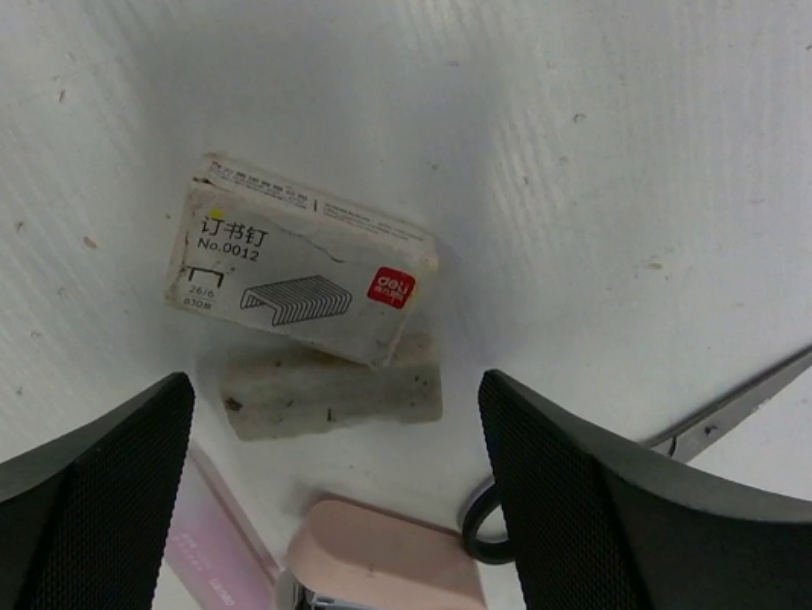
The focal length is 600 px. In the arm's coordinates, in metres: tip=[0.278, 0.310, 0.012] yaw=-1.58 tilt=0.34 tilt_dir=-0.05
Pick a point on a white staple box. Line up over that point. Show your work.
White staple box: pixel (298, 274)
Spot straight below the gripper: (334, 367)
Offset right in the image ≈ -0.007 m
Offset up in the image ≈ 0.032 m
Image right, in the arm's axes = (cos(yaw), sin(yaw)) = (cos(-1.58), sin(-1.58)) = (-0.009, -1.000)
Image up, in the arm's axes = (-sin(yaw), cos(yaw)) = (1.000, -0.009)
Move = offset right * image right + offset up * image up = -0.007 * (-0.009, -1.000) + 0.032 * (1.000, -0.009) = (0.032, 0.007) m
Goal = tip + move = (0.278, 0.310) + (0.032, 0.007) = (0.310, 0.317) m
Length of the move = sqrt(0.032^2 + 0.007^2) = 0.033 m
Lined up to begin with (within 0.02 m)? 0.033 >= 0.02, so no
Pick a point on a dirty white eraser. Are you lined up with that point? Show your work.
Dirty white eraser: pixel (329, 390)
Spot straight below the gripper: (334, 367)
Offset right in the image ≈ -0.001 m
Offset up in the image ≈ -0.004 m
Image right, in the arm's axes = (cos(yaw), sin(yaw)) = (cos(-1.58), sin(-1.58)) = (-0.009, -1.000)
Image up, in the arm's axes = (-sin(yaw), cos(yaw)) = (1.000, -0.009)
Move = offset right * image right + offset up * image up = -0.001 * (-0.009, -1.000) + (-0.004) * (1.000, -0.009) = (-0.004, 0.001) m
Goal = tip + move = (0.278, 0.310) + (-0.004, 0.001) = (0.274, 0.311) m
Length of the move = sqrt((-0.004)^2 + 0.001^2) = 0.004 m
Lined up (within 0.02 m)? 0.004 < 0.02, so yes
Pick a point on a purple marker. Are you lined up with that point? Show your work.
Purple marker: pixel (222, 552)
Spot straight below the gripper: (334, 367)
Offset right in the image ≈ -0.034 m
Offset up in the image ≈ -0.068 m
Image right, in the arm's axes = (cos(yaw), sin(yaw)) = (cos(-1.58), sin(-1.58)) = (-0.009, -1.000)
Image up, in the arm's axes = (-sin(yaw), cos(yaw)) = (1.000, -0.009)
Move = offset right * image right + offset up * image up = -0.034 * (-0.009, -1.000) + (-0.068) * (1.000, -0.009) = (-0.068, 0.035) m
Goal = tip + move = (0.278, 0.310) + (-0.068, 0.035) = (0.210, 0.345) m
Length of the move = sqrt((-0.068)^2 + 0.035^2) = 0.076 m
Lined up (within 0.02 m)? 0.076 >= 0.02, so no
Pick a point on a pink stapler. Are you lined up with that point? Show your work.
Pink stapler: pixel (397, 590)
Spot straight below the gripper: (334, 367)
Offset right in the image ≈ 0.018 m
Offset up in the image ≈ -0.067 m
Image right, in the arm's axes = (cos(yaw), sin(yaw)) = (cos(-1.58), sin(-1.58)) = (-0.009, -1.000)
Image up, in the arm's axes = (-sin(yaw), cos(yaw)) = (1.000, -0.009)
Move = offset right * image right + offset up * image up = 0.018 * (-0.009, -1.000) + (-0.067) * (1.000, -0.009) = (-0.067, -0.017) m
Goal = tip + move = (0.278, 0.310) + (-0.067, -0.017) = (0.211, 0.293) m
Length of the move = sqrt((-0.067)^2 + (-0.017)^2) = 0.069 m
Lined up (within 0.02 m)? 0.069 >= 0.02, so no
